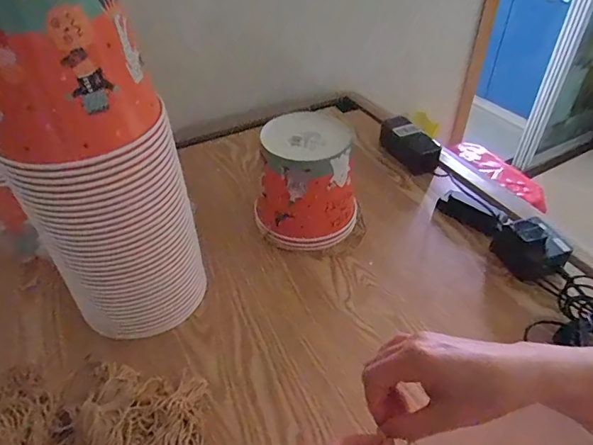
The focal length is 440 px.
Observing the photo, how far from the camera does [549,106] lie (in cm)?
203.1

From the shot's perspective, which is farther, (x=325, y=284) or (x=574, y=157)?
(x=574, y=157)

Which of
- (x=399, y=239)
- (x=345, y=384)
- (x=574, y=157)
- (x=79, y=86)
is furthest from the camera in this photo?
(x=574, y=157)

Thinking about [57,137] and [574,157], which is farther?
[574,157]

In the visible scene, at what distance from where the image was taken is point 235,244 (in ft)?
2.24

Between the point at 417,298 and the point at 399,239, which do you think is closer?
the point at 417,298

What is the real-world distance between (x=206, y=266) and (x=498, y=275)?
1.373 ft

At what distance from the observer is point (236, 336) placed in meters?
0.56

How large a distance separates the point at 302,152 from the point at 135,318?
30.5cm

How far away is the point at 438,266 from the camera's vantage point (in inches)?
25.21

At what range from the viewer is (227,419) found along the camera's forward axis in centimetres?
47.5

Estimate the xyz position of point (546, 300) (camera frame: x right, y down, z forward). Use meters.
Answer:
(0.334, 0.104, 0.586)

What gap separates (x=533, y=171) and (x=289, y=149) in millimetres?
2226

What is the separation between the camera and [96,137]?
1.235 feet

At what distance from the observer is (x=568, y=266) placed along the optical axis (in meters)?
0.64

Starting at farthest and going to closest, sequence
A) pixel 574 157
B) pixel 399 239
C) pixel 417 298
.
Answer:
1. pixel 574 157
2. pixel 399 239
3. pixel 417 298

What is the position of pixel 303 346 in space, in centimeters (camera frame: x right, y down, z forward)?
(0.9, 15.5, 54.8)

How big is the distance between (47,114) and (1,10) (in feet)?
0.26

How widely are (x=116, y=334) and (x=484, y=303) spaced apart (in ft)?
1.57

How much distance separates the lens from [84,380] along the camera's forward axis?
0.49 metres

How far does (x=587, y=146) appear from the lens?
7.090ft

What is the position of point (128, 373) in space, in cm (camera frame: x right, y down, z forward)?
(-19.3, 17.3, 50.1)

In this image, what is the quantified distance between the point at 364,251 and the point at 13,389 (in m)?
0.47
